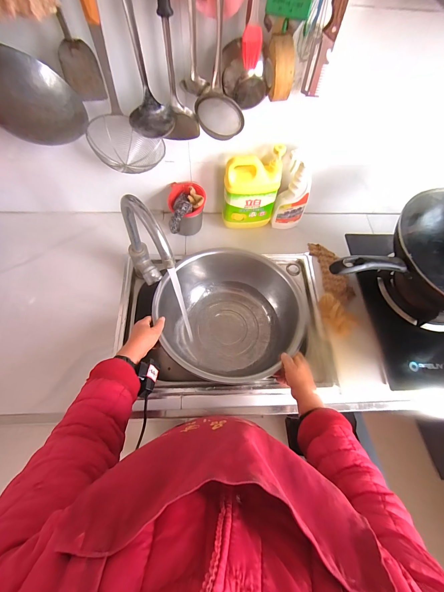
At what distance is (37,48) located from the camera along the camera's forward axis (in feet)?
1.639

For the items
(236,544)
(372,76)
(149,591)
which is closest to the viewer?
(149,591)

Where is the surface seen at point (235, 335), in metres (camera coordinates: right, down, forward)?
(0.039, 0.110, 0.746)

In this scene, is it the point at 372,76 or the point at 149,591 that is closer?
the point at 149,591

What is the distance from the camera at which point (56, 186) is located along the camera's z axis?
81.3 cm

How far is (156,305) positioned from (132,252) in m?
0.147

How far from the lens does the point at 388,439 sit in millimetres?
1304

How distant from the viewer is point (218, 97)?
49.8 cm

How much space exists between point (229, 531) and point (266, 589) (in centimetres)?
3.3

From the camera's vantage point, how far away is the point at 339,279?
2.402 feet

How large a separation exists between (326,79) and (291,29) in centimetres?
28.2

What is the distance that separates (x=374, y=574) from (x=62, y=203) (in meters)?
1.018

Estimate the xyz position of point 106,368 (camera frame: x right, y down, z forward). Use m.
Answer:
(-0.201, 0.126, 0.461)

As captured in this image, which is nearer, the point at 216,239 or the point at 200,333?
the point at 200,333

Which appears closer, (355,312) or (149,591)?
(149,591)

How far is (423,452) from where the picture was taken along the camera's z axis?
1.215 metres

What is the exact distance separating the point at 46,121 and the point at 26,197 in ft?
1.391

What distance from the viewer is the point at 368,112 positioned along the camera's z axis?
65.8 centimetres

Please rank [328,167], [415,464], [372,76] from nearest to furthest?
[372,76]
[328,167]
[415,464]

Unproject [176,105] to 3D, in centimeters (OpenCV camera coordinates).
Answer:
(-8.9, -37.2, 51.8)

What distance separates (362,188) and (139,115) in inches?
24.05

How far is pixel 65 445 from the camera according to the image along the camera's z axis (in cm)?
33.0

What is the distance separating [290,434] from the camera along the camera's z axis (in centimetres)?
49.8
